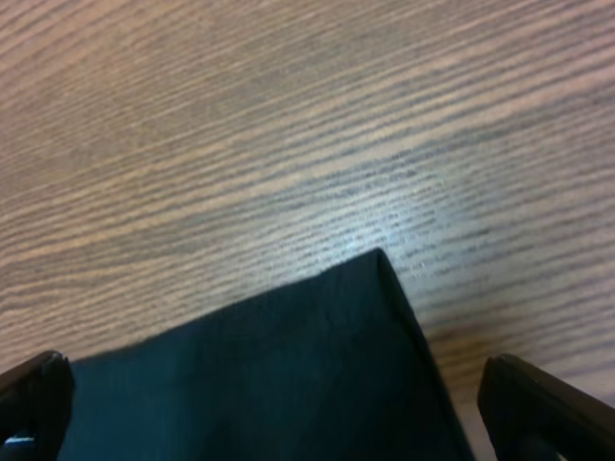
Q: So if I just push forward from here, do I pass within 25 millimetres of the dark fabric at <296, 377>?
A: no
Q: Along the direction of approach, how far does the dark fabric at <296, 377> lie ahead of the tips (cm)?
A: 4.0 centimetres
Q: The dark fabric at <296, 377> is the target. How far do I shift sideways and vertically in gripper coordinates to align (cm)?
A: 0.7 centimetres to the right / 4.0 centimetres down
